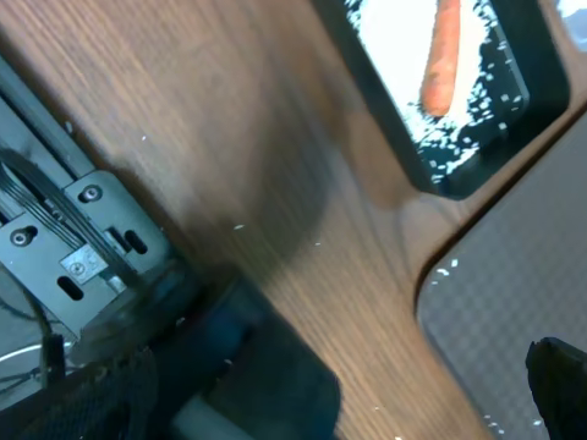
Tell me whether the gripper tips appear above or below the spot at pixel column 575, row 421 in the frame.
above
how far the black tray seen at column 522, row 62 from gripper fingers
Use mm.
382 mm
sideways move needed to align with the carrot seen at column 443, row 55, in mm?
right by 83 mm
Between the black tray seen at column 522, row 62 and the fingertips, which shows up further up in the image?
the black tray seen at column 522, row 62
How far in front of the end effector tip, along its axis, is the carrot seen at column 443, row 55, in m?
0.273 m
